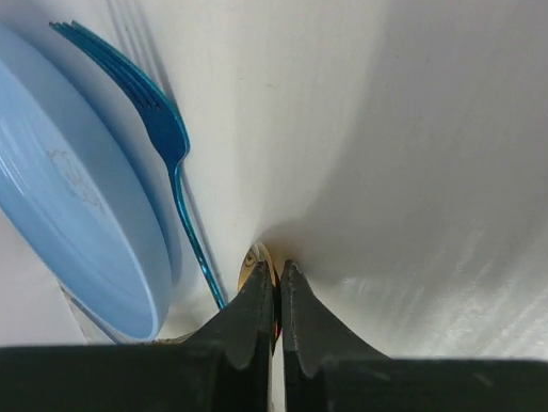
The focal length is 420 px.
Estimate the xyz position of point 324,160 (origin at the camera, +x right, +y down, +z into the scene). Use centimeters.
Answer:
(1.3, -1.2, 11.1)

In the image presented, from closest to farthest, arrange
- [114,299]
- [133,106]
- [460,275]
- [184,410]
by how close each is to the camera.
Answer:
[184,410], [460,275], [133,106], [114,299]

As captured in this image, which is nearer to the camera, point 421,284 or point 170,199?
point 421,284

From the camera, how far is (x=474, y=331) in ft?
0.352

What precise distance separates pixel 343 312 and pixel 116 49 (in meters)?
0.118

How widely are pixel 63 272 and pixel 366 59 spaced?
28.1cm

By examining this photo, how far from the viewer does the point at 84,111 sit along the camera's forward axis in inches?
6.33

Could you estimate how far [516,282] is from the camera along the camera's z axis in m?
0.092

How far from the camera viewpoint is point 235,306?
100mm

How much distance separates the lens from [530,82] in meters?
0.070

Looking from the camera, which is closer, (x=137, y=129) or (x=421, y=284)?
(x=421, y=284)

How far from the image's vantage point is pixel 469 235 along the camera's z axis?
0.307 feet

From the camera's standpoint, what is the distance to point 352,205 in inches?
4.44

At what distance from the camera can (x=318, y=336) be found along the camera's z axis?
0.081 meters

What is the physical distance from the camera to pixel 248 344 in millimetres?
77

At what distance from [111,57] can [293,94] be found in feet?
0.233

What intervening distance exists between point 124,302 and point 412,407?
26.7cm

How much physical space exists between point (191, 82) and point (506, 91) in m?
0.090

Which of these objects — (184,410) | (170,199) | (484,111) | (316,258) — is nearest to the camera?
(184,410)

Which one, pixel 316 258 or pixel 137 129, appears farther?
pixel 137 129

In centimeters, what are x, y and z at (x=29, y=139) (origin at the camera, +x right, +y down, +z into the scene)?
(-14.3, -3.9, 24.3)

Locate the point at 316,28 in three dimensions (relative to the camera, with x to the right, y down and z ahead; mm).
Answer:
(9, -39, 92)

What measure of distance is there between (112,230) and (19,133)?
79 mm
